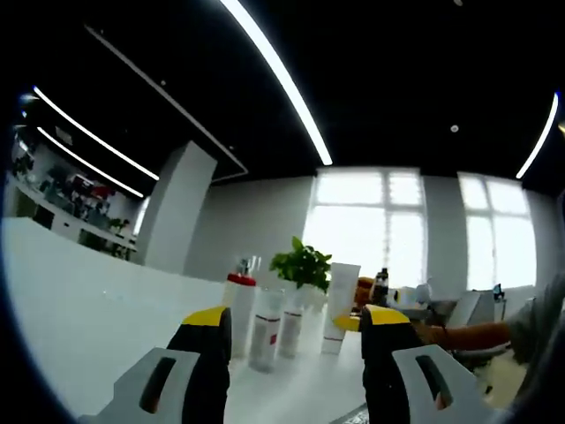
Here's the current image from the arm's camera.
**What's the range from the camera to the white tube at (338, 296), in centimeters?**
31.8

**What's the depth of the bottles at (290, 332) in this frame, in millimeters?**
273

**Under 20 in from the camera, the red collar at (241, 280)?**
Yes

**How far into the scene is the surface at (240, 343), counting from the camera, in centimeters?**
22.4

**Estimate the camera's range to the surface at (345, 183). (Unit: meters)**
2.734

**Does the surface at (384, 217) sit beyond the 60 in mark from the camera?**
Yes

